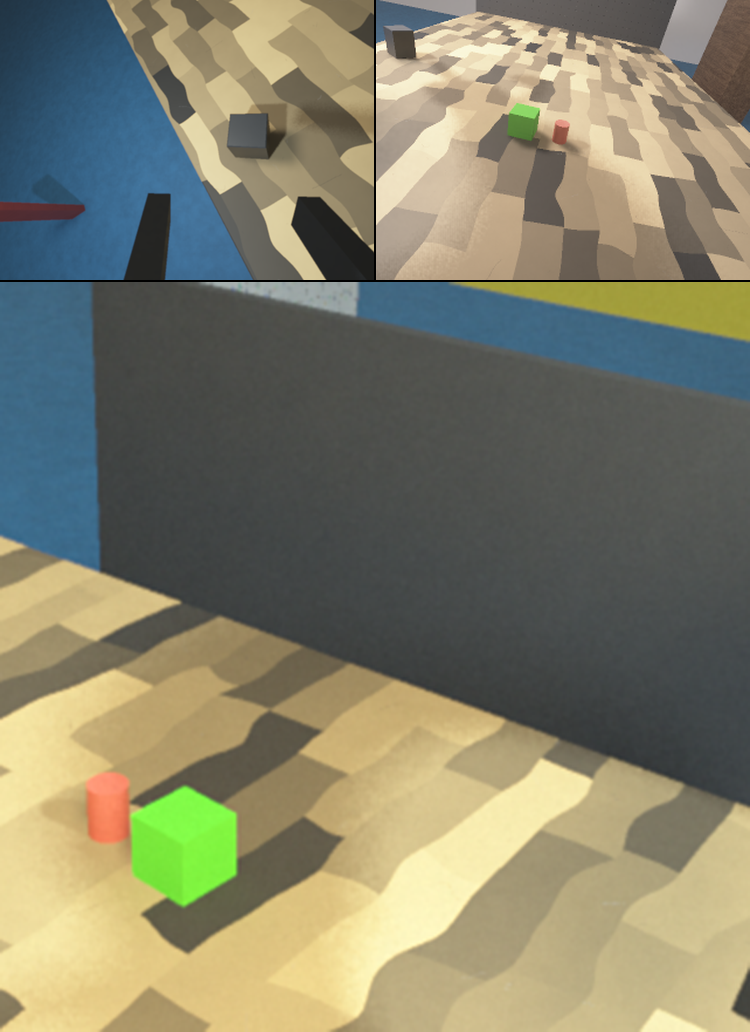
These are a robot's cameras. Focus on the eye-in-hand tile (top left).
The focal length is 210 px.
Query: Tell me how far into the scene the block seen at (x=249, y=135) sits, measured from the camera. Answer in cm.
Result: 28.6 cm
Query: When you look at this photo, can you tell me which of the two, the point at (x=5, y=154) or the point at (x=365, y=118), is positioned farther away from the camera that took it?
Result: The point at (x=5, y=154)
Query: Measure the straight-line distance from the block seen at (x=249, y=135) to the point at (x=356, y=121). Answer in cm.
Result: 16.1 cm
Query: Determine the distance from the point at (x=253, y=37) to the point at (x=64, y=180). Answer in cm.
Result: 148.1 cm
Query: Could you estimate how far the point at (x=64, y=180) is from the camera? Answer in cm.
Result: 143.3 cm
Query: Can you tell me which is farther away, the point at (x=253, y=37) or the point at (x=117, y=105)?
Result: The point at (x=117, y=105)
